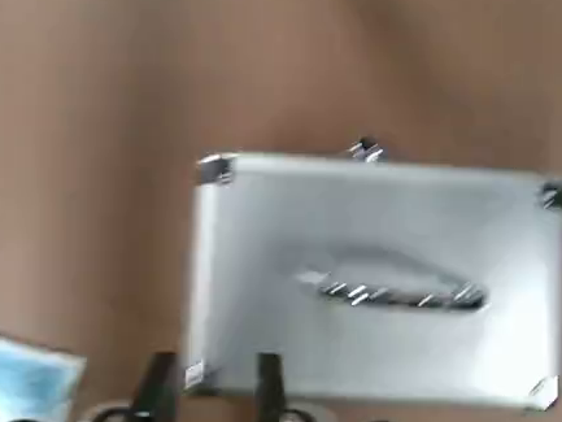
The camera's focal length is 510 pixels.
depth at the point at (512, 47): 51 cm
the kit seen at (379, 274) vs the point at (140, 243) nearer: the kit seen at (379, 274)
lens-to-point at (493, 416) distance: 50 cm
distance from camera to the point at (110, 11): 47 cm
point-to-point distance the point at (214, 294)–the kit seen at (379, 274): 12 cm
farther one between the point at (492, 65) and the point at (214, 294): the point at (492, 65)
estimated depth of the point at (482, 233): 37 cm
